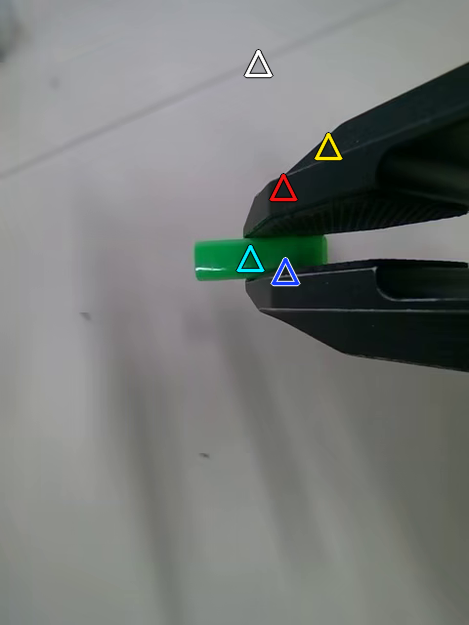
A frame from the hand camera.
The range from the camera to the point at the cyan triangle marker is four inches.
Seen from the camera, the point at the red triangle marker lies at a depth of three inches.
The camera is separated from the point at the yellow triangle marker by three inches.
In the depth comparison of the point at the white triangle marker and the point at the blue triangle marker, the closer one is the point at the blue triangle marker.
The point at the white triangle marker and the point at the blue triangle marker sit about eight inches from each other.
